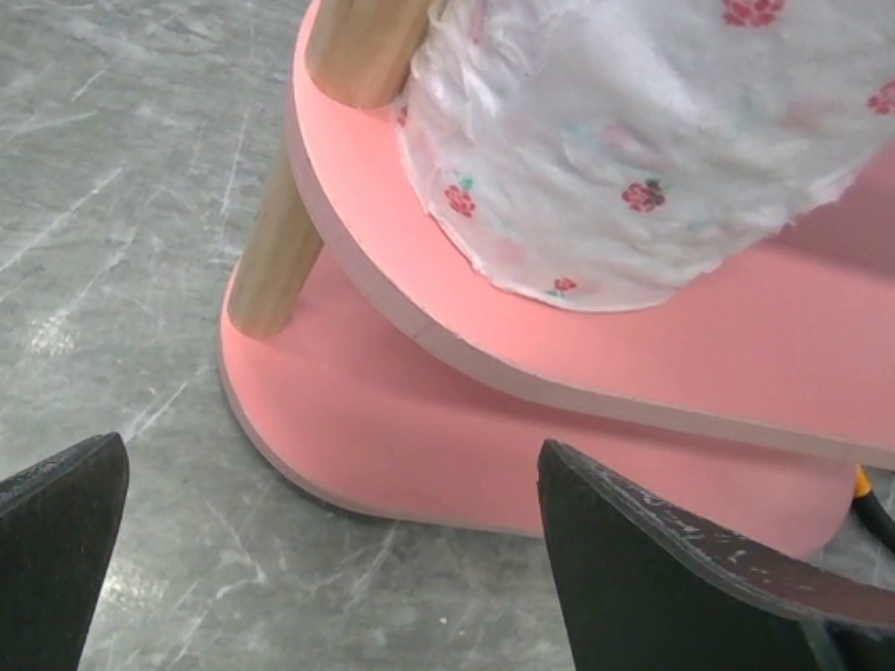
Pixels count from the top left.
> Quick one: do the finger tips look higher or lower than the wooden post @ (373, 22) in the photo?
In the photo, the finger tips appear lower than the wooden post @ (373, 22).
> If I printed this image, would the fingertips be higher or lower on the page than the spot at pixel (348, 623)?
In the image, the fingertips appear higher than the spot at pixel (348, 623).
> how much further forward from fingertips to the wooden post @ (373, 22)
10.6cm along the approach axis.
